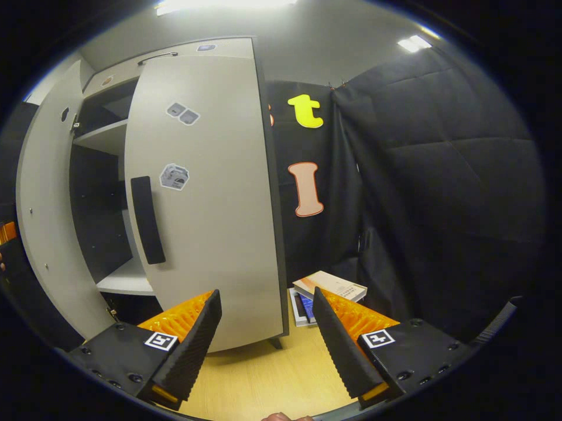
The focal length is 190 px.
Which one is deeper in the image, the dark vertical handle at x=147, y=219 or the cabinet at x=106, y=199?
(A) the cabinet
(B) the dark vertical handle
A
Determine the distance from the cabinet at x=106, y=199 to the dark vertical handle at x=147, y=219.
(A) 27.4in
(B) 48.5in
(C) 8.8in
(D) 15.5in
D
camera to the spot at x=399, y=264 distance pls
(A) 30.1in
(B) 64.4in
A
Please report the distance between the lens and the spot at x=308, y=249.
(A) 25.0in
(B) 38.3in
B
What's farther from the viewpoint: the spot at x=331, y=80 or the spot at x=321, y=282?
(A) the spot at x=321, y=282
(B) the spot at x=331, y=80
B
